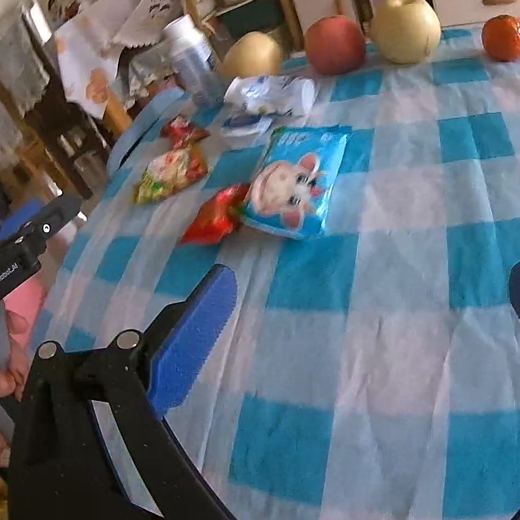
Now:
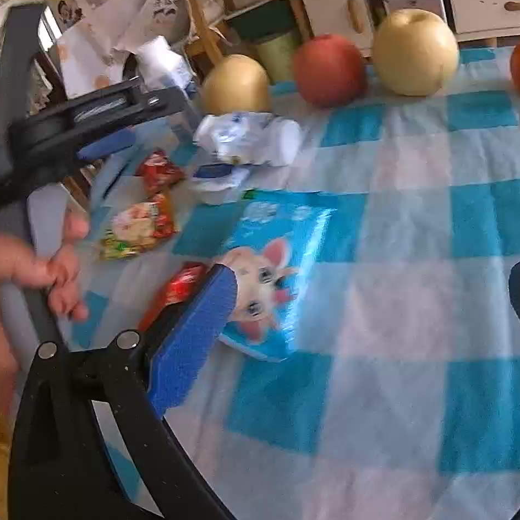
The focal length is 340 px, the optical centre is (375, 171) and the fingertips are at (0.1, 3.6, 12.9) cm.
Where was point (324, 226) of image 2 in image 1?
[343, 146]
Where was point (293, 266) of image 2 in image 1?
[323, 170]
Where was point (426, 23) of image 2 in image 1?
[416, 5]
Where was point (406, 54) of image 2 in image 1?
[400, 28]
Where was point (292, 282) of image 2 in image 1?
[323, 180]
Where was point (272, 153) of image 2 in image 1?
[295, 102]
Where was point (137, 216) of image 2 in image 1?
[170, 160]
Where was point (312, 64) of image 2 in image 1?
[323, 37]
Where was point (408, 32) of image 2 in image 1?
[401, 11]
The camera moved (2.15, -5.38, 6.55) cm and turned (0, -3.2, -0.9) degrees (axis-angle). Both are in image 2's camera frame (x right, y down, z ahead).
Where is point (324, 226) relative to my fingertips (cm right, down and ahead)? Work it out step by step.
In image 1: (343, 146)
Lens distortion: small
Without the rotation = (343, 146) rotated by (0, 3.2, 0.9) degrees = (362, 146)
Shift in y = 146 − 226 = -80 px
Pixels from centre = 146 − 171 = -25 px
Depth = (focal length × move down − pixels from centre × move ahead) ÷ shift = (340 × (-5.38) − (-25) × 6.55) ÷ (-80) = (-1829.2 − (-163.75)) ÷ (-80) = -1665.45 ÷ (-80) = 20.8 cm
Right of the camera = (x − centre x) × depth ÷ focal length = (324 − 375) × 20.8 ÷ 340 = -3.1 cm
Down from the camera = (y − centre y) × depth ÷ focal length = (226 − 171) × 20.8 ÷ 340 = 3.4 cm
From the fingertips = (right, down, depth) − fingertips = (-3.1, 3.4, 20.8) − (0.1, 3.6, 12.9) = (-3.2, -0.2, 7.9) cm
Between the fingers? no
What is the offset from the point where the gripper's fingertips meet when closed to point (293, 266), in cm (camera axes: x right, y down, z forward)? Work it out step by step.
In image 1: (323, 170)
Lens distortion: small
Without the rotation = (323, 170) rotated by (0, 3.2, 0.9) degrees = (342, 169)
Shift in y = 169 − 266 = -97 px
Pixels from centre = 169 − 171 = -2 px
Depth = (focal length × move down − pixels from centre × move ahead) ÷ shift = (340 × (-5.38) − (-2) × 6.55) ÷ (-97) = (-1829.2 − (-13.1)) ÷ (-97) = -1816.1 ÷ (-97) = 18.7 cm
Right of the camera ≈ -4.8 cm
Down from the camera ≈ 5.5 cm
From the fingertips = (right, down, depth) − fingertips = (-4.8, 5.5, 18.7) − (0.1, 3.6, 12.9) = (-4.9, 1.9, 5.8) cm
Between the fingers? no
